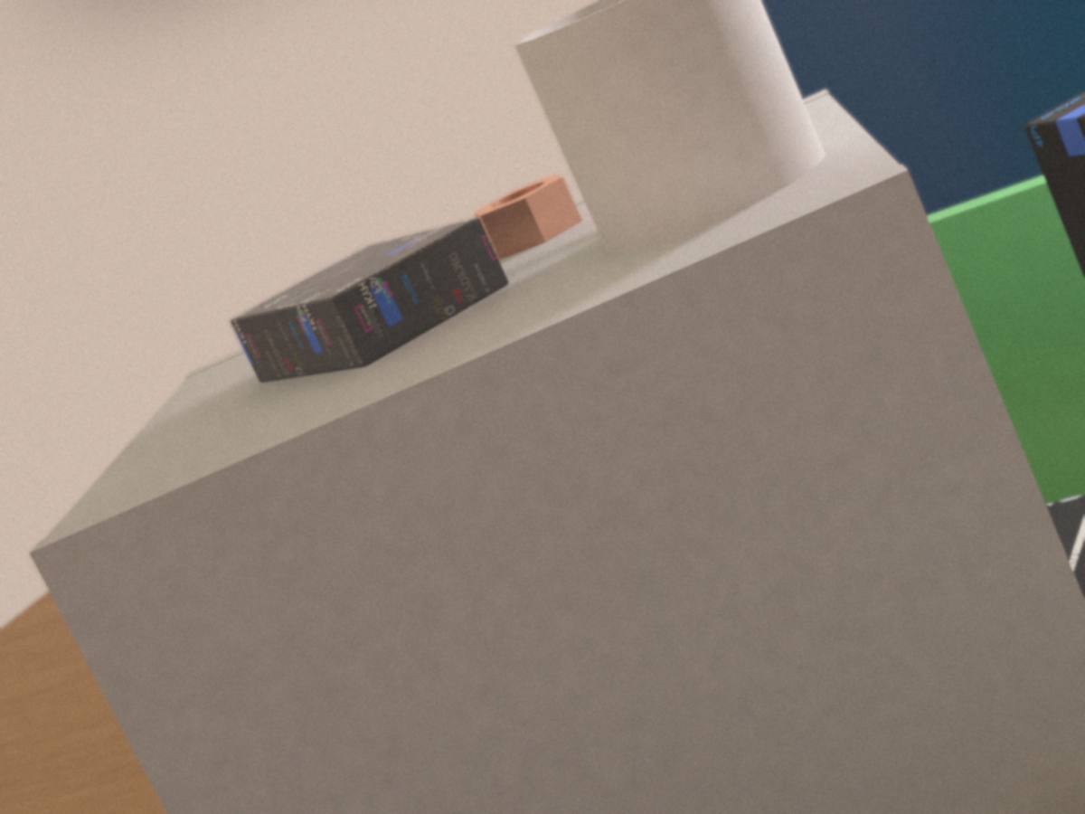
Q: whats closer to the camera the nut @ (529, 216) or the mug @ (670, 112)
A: the mug
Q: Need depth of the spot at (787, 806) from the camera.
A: roughly 0.708 m
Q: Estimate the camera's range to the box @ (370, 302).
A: roughly 0.757 m
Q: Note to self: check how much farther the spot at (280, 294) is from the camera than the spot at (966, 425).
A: roughly 0.156 m
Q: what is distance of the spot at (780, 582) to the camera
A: roughly 0.688 m
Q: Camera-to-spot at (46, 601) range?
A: roughly 6.272 m
